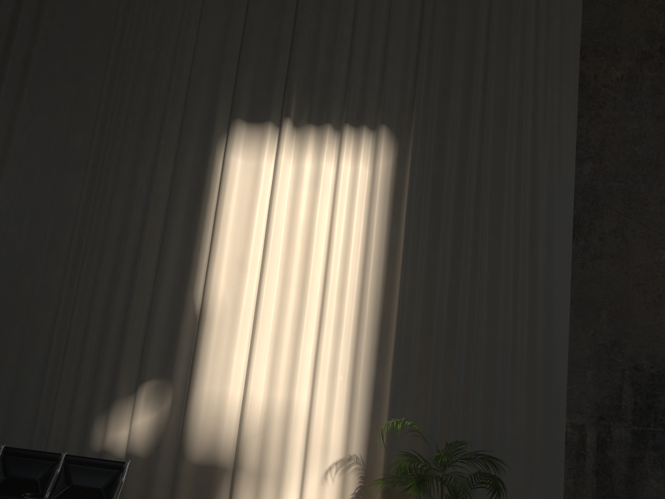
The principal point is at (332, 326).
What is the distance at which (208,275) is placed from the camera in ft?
19.2

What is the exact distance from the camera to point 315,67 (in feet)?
20.2

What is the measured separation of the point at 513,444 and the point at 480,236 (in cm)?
200

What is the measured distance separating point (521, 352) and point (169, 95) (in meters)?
4.63

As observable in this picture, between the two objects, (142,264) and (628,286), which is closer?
(628,286)

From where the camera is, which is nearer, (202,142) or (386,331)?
(386,331)

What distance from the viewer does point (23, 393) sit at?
5.92 metres

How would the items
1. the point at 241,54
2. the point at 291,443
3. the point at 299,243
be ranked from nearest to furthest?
the point at 291,443 → the point at 299,243 → the point at 241,54

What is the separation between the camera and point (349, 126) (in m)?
5.99

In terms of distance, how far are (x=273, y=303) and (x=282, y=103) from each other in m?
2.23

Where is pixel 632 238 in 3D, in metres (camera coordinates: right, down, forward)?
(2.93, -0.86, 5.57)

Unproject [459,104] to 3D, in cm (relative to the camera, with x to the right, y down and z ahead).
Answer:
(131, -230, 590)

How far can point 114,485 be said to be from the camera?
4.80 m

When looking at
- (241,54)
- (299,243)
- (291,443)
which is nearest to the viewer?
(291,443)

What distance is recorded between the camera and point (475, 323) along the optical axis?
17.7 ft

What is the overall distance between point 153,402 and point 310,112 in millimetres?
3437

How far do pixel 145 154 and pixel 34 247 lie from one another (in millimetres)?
1574

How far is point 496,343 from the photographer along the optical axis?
5.37 m

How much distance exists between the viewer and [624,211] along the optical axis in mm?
5627

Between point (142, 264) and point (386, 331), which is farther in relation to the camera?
point (142, 264)

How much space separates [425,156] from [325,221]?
47.8 inches

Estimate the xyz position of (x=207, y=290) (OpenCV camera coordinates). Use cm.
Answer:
(-127, -37, 581)

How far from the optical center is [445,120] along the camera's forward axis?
5869mm
